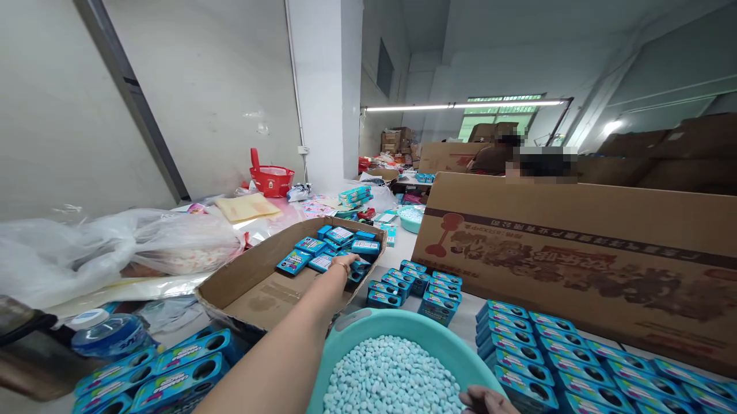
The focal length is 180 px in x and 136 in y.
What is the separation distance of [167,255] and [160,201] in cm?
64.8

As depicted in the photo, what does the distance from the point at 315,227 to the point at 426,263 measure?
51.4 centimetres

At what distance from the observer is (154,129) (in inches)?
28.95

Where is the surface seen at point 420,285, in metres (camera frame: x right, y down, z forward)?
(0.183, 0.322, 0.566)

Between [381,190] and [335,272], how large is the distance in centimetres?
105.1

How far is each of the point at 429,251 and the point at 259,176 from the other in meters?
1.024

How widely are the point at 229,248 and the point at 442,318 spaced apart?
778mm

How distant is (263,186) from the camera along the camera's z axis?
1.080 metres

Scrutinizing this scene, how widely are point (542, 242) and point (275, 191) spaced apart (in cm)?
120.5

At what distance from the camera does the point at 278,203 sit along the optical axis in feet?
3.523

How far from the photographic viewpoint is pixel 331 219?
86.0 cm

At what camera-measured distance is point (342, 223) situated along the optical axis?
83.8 cm

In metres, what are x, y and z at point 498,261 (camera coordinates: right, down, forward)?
(0.392, 0.206, 0.524)

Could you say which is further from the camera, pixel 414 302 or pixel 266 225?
pixel 266 225

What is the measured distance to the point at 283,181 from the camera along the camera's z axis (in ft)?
3.602

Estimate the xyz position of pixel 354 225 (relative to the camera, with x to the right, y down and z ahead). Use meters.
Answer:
(-0.036, 0.106, 0.820)

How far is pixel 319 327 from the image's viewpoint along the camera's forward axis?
10.01 inches

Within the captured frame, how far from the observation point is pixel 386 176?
6.747 feet

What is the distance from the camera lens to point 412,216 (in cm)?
103.4
